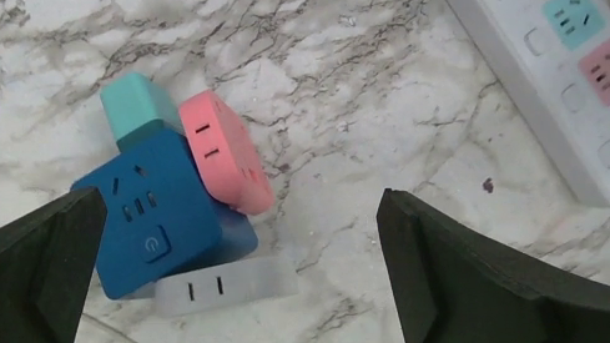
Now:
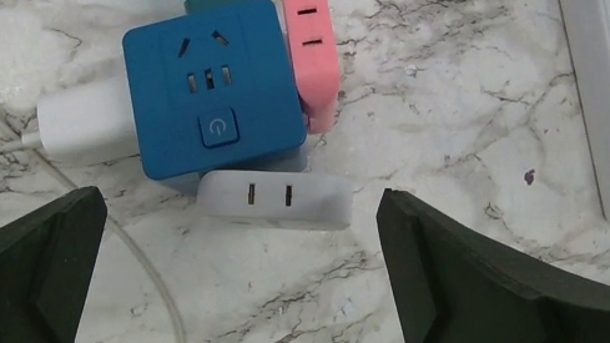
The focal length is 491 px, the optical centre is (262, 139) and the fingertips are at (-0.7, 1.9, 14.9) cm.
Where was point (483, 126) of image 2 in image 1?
[427, 154]
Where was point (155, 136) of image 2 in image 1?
[108, 265]
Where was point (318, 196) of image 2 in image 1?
[248, 279]
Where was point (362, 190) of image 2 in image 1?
[329, 244]
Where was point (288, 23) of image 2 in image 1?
[190, 142]
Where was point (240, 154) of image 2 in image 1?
[175, 261]
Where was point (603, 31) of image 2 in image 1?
[502, 41]
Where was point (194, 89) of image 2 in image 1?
[130, 218]
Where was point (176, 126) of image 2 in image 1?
[122, 252]
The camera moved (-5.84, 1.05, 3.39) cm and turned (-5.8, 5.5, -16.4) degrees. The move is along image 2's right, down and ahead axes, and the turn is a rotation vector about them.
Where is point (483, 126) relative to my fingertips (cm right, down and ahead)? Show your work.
In image 1: (427, 154)
Lens distortion: small
With the camera's turn undone = (427, 154) rotated by (5.8, -5.5, 16.4) degrees = (373, 143)
Disparity in x = 373 - 483 = -110 px
Pixels from centre = 373 - 262 = 111 px
Depth = (focal length * move right - pixels from centre * move ahead) / disparity = (491 * (-5.84) - 111 * 3.39) / (-110) = (-2867.44 - 376.29) / (-110) = -3243.73 / (-110) = 29.5 cm
Right of the camera = (x - centre x) * depth / focal length = (483 - 262) * 29.5 / 491 = 13.3 cm
Down from the camera = (y - centre y) * depth / focal length = (126 - 139) * 29.5 / 491 = -0.8 cm
From the fingertips = (right, down, depth) - fingertips = (13.3, -0.8, 29.5) - (-0.7, 1.9, 14.9) = (14.0, -2.7, 14.6) cm
Is that point where the fingertips would close? no
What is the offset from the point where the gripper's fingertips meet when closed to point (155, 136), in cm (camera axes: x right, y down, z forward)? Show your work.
In image 1: (108, 265)
Lens distortion: small
With the camera's turn undone = (108, 265) rotated by (5.8, -5.5, 16.4) degrees = (35, 162)
Disparity in x = 35 - 155 = -120 px
Pixels from centre = 35 - 262 = -227 px
Depth = (focal length * move right - pixels from centre * move ahead) / disparity = (491 * (-5.84) - (-227) * 3.39) / (-120) = (-2867.44 - (-769.53)) / (-120) = -2097.91 / (-120) = 17.5 cm
Right of the camera = (x - centre x) * depth / focal length = (155 - 262) * 17.5 / 491 = -3.8 cm
Down from the camera = (y - centre y) * depth / focal length = (136 - 139) * 17.5 / 491 = -0.1 cm
From the fingertips = (right, down, depth) - fingertips = (-3.8, -0.1, 17.5) - (-0.7, 1.9, 14.9) = (-3.1, -2.0, 2.6) cm
Is that point where the fingertips would close? no
